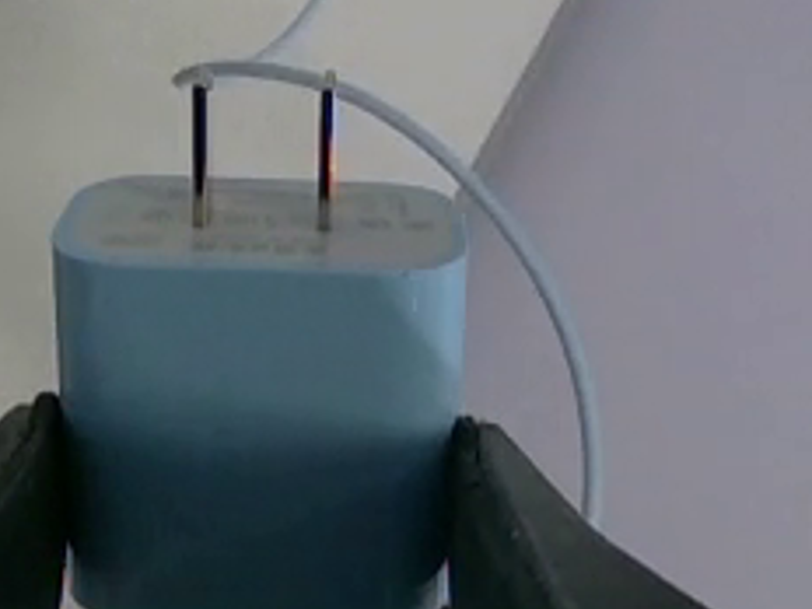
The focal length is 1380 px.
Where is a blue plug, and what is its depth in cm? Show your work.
Pixel: (257, 428)
Edges: (61, 400), (456, 408)
Size in pixels = √((456 - 61)² + (408 - 400)²) = 395 px
Physical size ≈ 3.9 cm
Distance from the camera = focal length · physical size / size in pixels = 1380 · 3.9 / 395 = 13.6 cm
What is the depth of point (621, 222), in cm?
88.6
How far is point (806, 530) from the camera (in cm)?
78.4
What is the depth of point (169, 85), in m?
0.566
